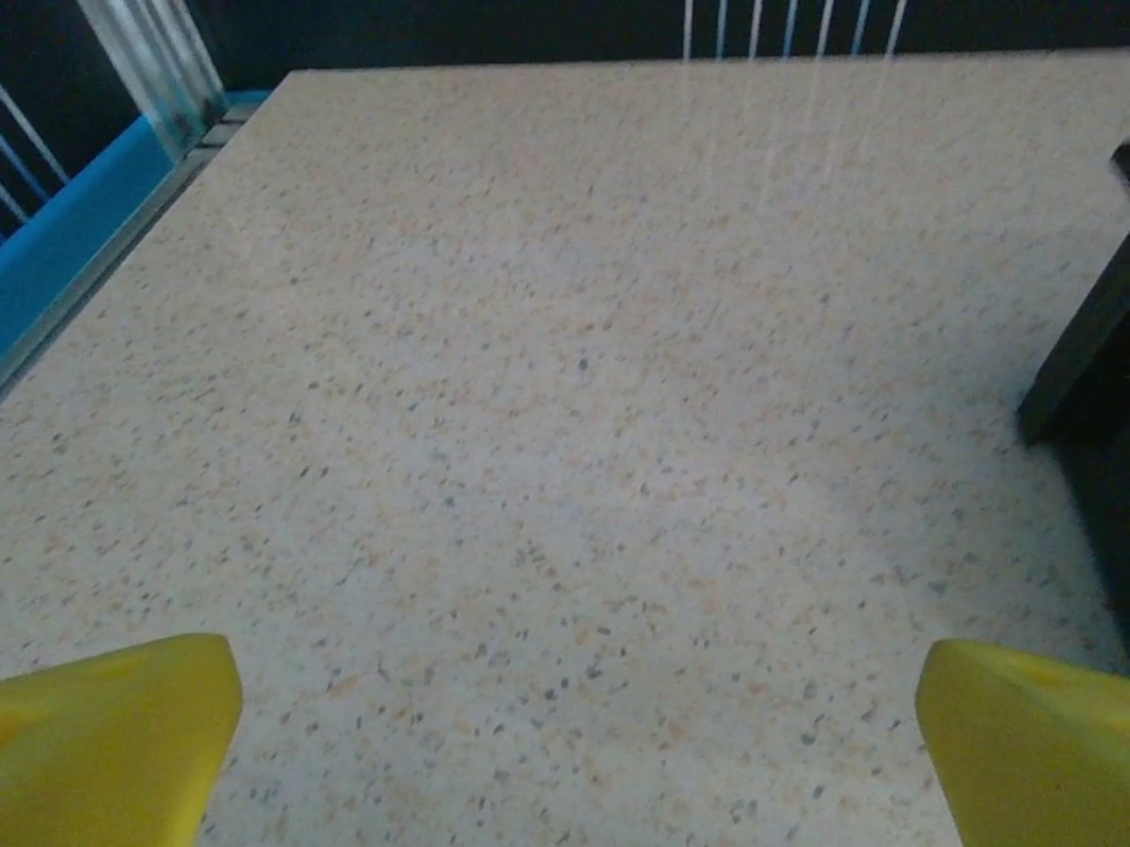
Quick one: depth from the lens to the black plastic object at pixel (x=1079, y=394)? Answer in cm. about 18.6 centimeters
